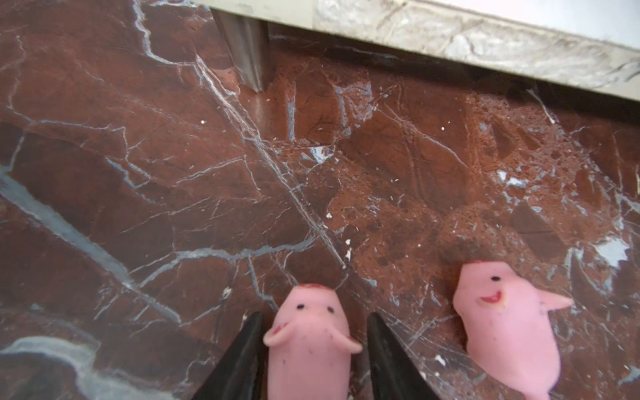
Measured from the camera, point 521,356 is 9 cm away.
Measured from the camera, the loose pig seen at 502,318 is 9 cm away.
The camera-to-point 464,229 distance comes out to 12 cm.
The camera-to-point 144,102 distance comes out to 12 cm.
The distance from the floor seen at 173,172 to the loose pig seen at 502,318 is 16 cm.
